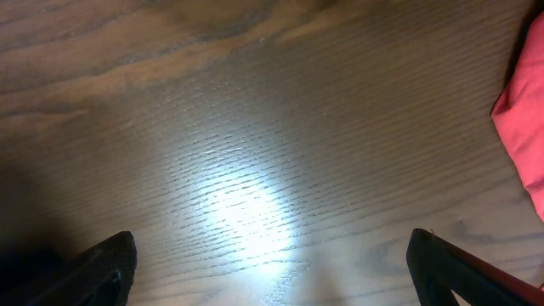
Q: Does the end effector need a leftward or rightward shift to align with the fabric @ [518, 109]?
A: right
Q: Is the fabric still farther away than 200 millimeters along the line the tool tip is pointing?
A: Nope
Q: camera view, up or down, to get the fingers pointed at the fabric
A: up
